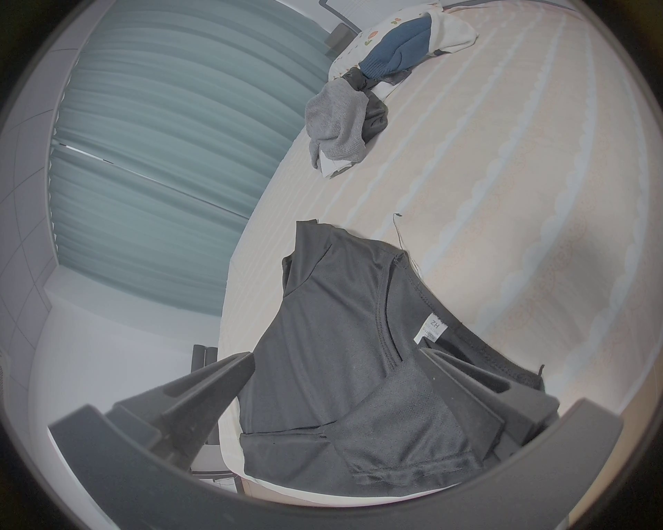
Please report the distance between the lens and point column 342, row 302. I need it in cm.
about 23.8 cm
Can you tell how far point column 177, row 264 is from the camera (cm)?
about 152.1 cm
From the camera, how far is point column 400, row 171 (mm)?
about 230 mm
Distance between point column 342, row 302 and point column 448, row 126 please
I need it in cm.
about 28.6 cm
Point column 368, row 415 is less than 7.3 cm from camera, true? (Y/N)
N
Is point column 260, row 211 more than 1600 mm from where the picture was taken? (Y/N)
N
